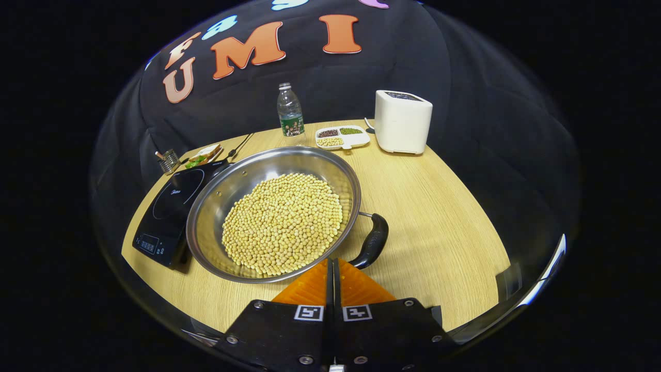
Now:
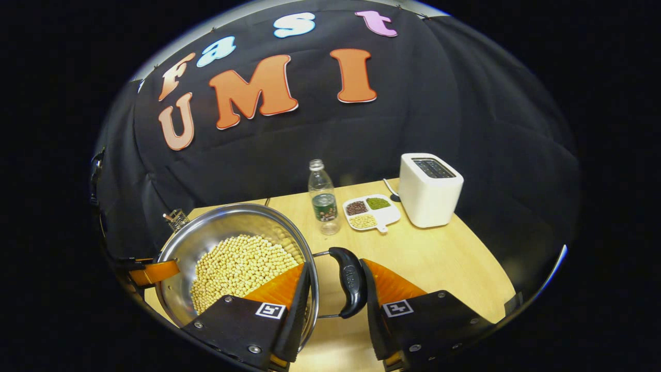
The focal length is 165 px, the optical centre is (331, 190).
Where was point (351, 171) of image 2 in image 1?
[333, 109]
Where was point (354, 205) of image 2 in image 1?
[327, 132]
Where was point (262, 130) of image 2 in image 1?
[252, 76]
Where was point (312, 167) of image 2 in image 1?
[280, 87]
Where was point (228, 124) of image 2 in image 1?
[223, 75]
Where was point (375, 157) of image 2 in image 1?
[358, 99]
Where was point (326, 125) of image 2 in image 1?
[311, 70]
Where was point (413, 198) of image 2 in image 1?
[382, 121]
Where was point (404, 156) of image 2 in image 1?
[378, 91]
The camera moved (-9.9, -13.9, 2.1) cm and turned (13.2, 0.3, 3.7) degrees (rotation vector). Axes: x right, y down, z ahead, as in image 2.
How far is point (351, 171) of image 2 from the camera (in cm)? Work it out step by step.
Match in image 1: (333, 109)
Lens distortion: too large to triangulate
Estimated depth ≈ 70.8 cm
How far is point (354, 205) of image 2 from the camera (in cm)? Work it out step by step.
Match in image 1: (327, 132)
Lens distortion: too large to triangulate
Estimated depth ≈ 52.1 cm
